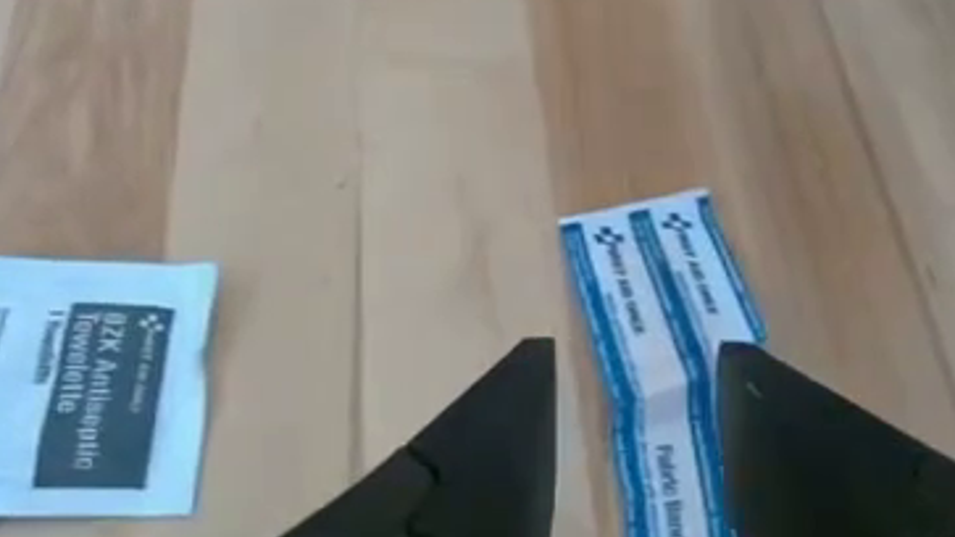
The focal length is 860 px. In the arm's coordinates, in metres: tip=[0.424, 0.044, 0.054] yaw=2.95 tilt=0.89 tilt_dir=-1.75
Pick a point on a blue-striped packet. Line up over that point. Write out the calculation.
Blue-striped packet: pixel (666, 396)
Going straight down, the gripper lands at: (616, 484)
Offset right in the image ≈ 0.011 m
Offset up in the image ≈ 0.017 m
Image right, in the arm's axes = (cos(yaw), sin(yaw)) = (cos(2.95), sin(2.95)) = (-0.982, 0.190)
Image up, in the arm's axes = (-sin(yaw), cos(yaw)) = (-0.190, -0.982)
Move = offset right · image right + offset up · image up = 0.011 · (-0.982, 0.190) + 0.017 · (-0.190, -0.982) = (-0.014, -0.015) m
New position = tip + move = (0.424, 0.044) + (-0.014, -0.015) = (0.410, 0.029) m
Length of the move = √((-0.014)² + (-0.015)²) = 0.021 m
Lined up before moving (within 0.02 m)? 0.021 ≥ 0.02, so no
